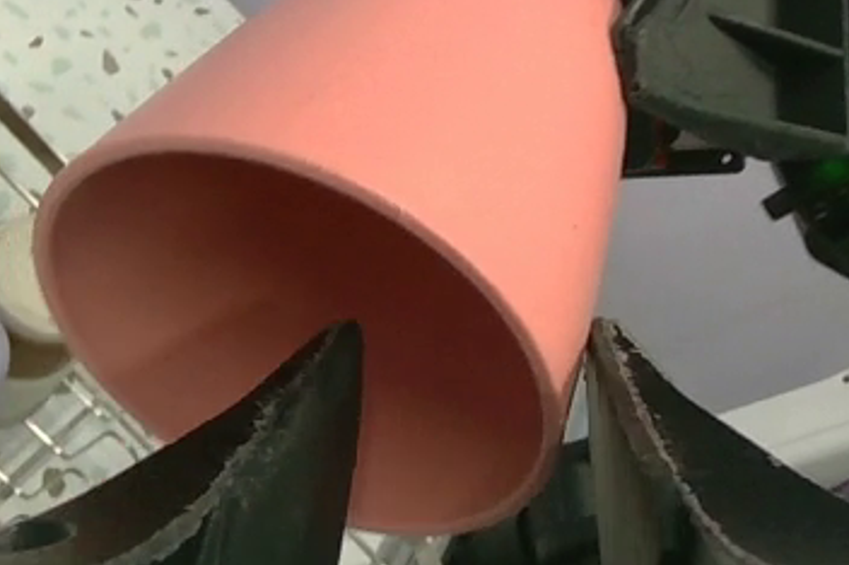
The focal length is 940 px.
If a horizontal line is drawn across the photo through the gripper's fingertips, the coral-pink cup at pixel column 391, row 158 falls above it.
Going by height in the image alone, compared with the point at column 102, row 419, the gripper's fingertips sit higher.
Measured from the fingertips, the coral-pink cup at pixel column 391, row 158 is 47 mm away.
